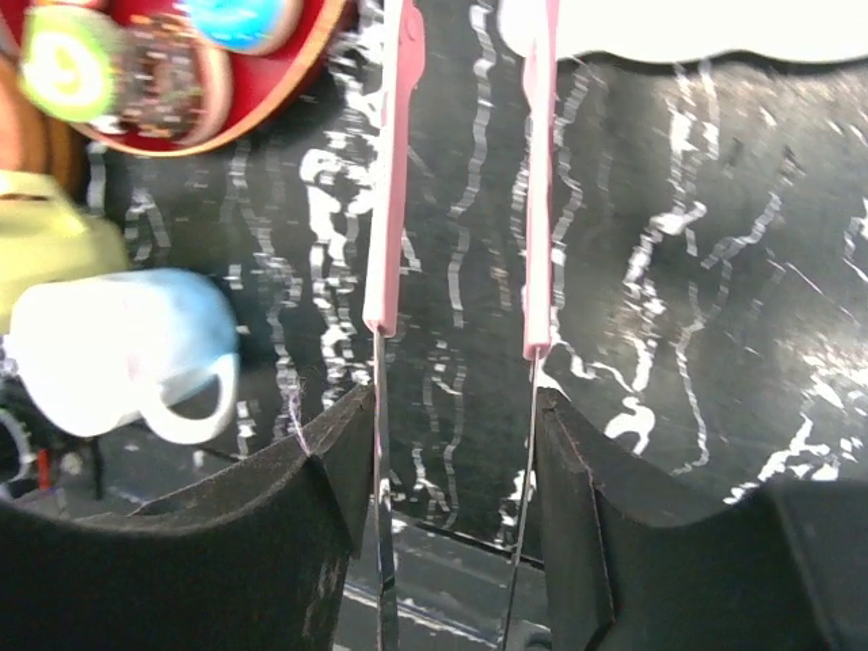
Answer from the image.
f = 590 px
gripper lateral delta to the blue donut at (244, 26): left: 11.1 centimeters
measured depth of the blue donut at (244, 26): 29.7 centimeters
